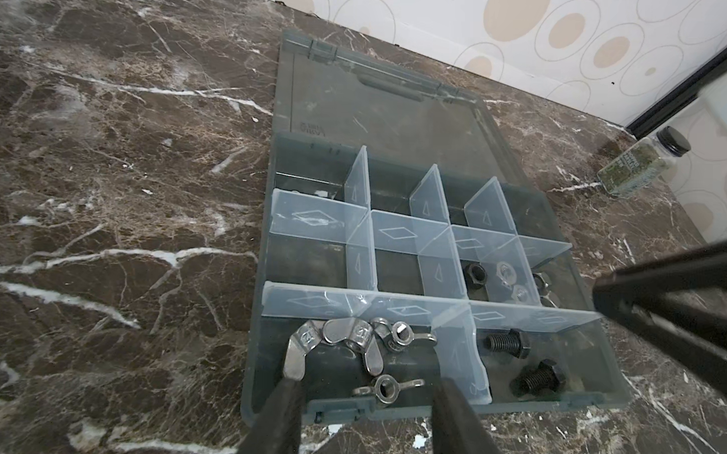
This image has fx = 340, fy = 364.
Of pixel x=348, y=70 and pixel x=123, y=216, the one in front from the camera's view is pixel x=123, y=216.
The distance from the camera to the organizer box at pixel x=555, y=402 is 24.5 centimeters.
Pixel x=163, y=143 is at a depth of 28.6 centimeters.
In this photo, of pixel x=2, y=291 and pixel x=631, y=109, the more distant one is pixel x=631, y=109.
Measured from the camera, pixel x=99, y=239 is 23.3 centimeters away.
The straight-line distance between the organizer box at pixel x=555, y=402 and pixel x=194, y=309 is 26.0 centimeters.
The camera is separated from pixel x=194, y=309 by 23.5 centimeters.
